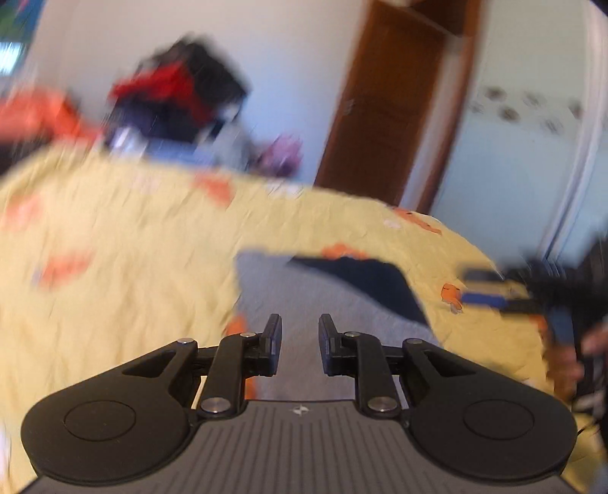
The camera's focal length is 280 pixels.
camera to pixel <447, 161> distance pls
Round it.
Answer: 5 feet.
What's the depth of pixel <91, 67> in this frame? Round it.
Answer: 5 feet.
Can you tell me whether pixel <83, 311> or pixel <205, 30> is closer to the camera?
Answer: Pixel <83, 311>.
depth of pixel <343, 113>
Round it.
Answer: 7 feet.
